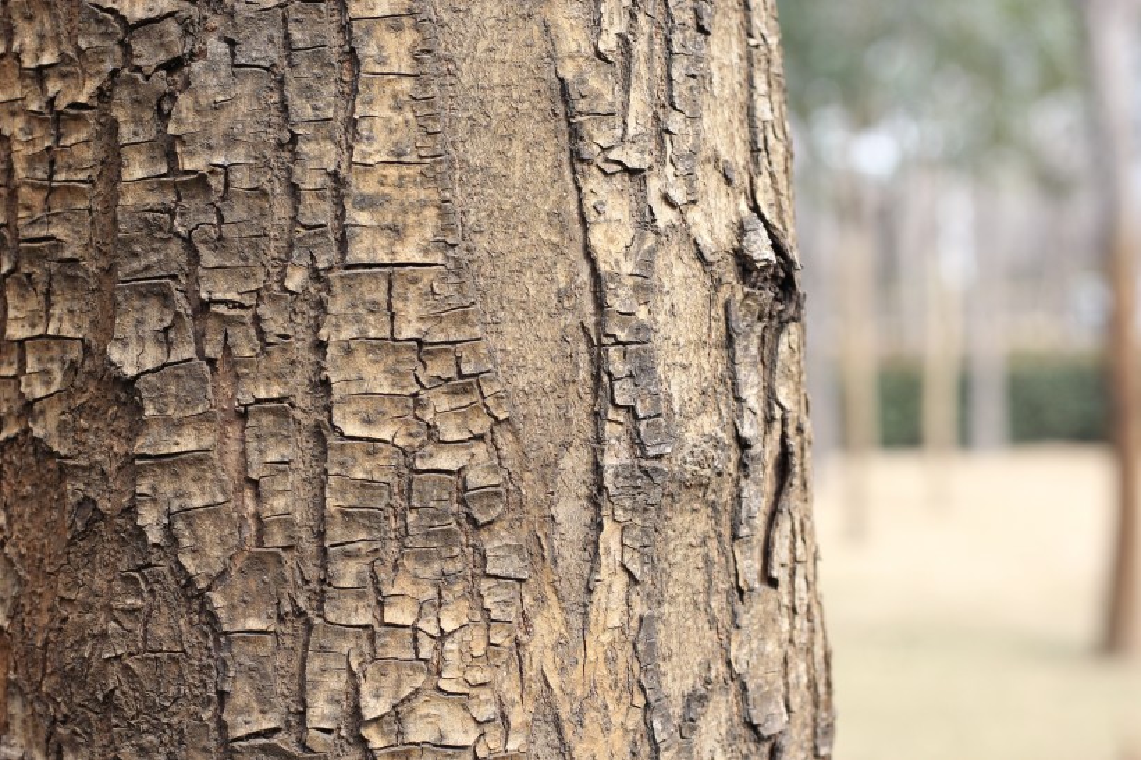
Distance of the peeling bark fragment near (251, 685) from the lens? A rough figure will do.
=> 71 centimetres.
